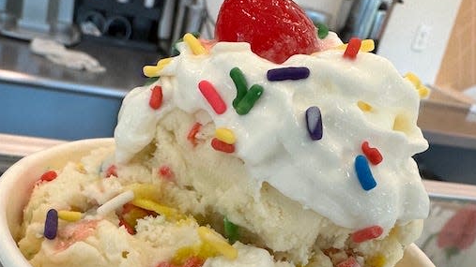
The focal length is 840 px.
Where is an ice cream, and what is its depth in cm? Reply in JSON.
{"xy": [249, 213], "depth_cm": 17.3}
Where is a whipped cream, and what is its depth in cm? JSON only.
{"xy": [289, 137], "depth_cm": 17.0}
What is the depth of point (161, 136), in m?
0.18
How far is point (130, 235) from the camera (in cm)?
17.5
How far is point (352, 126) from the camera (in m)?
0.17
